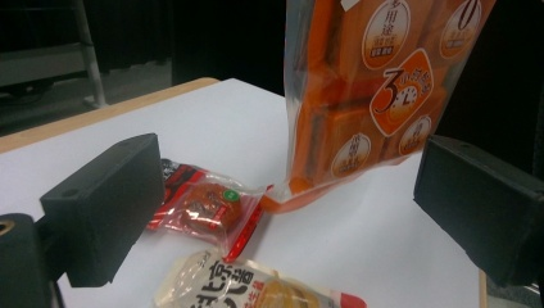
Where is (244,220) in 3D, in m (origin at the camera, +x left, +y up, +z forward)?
(0.027, -0.065, 0.276)

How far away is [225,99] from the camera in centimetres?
54.0

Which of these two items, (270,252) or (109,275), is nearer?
(109,275)

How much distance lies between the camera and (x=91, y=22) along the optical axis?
6.127 feet

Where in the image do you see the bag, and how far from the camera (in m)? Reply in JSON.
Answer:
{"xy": [372, 96], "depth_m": 0.153}

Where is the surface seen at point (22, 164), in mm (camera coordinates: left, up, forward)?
(286, -12, 317)

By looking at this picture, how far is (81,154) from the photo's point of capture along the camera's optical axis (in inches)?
13.58

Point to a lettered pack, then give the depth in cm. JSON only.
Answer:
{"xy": [257, 289], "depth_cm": 21.6}

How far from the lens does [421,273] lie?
0.269 metres

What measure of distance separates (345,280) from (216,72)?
50.67 inches

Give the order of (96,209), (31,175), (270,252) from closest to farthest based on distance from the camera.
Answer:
1. (96,209)
2. (270,252)
3. (31,175)

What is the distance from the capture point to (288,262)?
0.261m

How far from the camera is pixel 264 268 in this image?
0.796 feet

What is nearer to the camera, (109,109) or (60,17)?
(109,109)

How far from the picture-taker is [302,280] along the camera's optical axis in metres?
0.247

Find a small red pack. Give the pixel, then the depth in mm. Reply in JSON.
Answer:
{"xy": [205, 205], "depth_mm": 276}

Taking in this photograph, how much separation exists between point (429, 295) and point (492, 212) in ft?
0.758

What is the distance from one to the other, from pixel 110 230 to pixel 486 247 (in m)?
0.094

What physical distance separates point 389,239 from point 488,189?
25.6 cm

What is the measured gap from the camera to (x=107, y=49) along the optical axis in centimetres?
202.7
